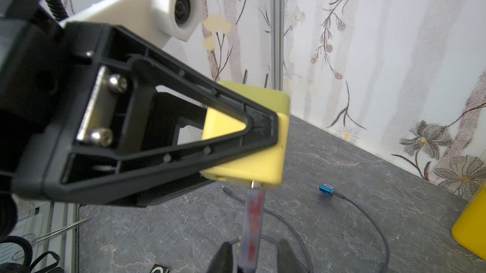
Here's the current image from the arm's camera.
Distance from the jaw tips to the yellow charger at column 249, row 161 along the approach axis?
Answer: 1.0 cm
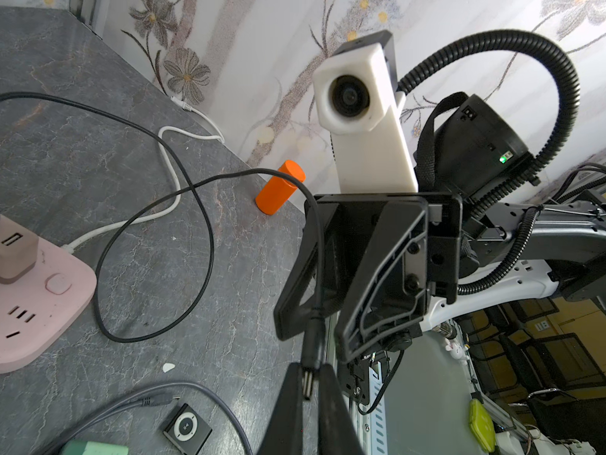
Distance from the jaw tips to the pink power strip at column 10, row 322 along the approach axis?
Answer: 9.3 cm
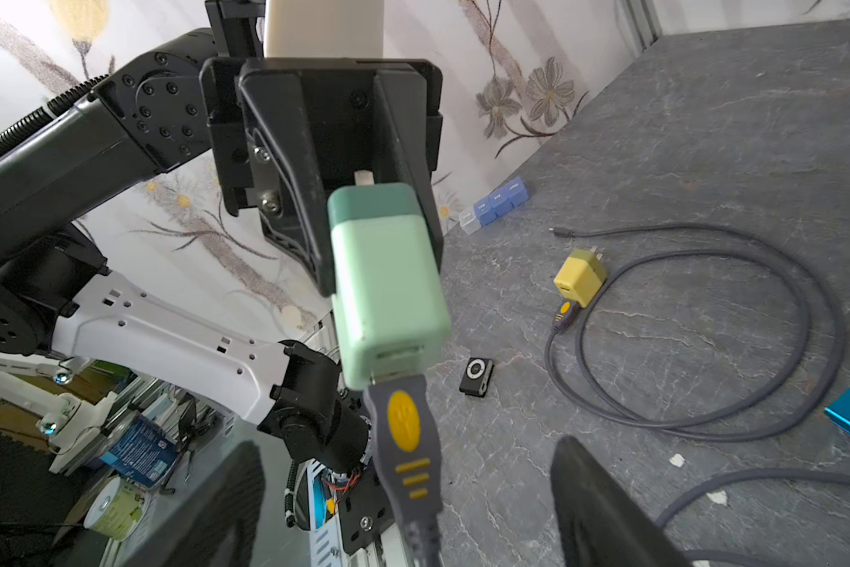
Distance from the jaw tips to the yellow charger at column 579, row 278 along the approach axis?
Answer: 29.2 cm
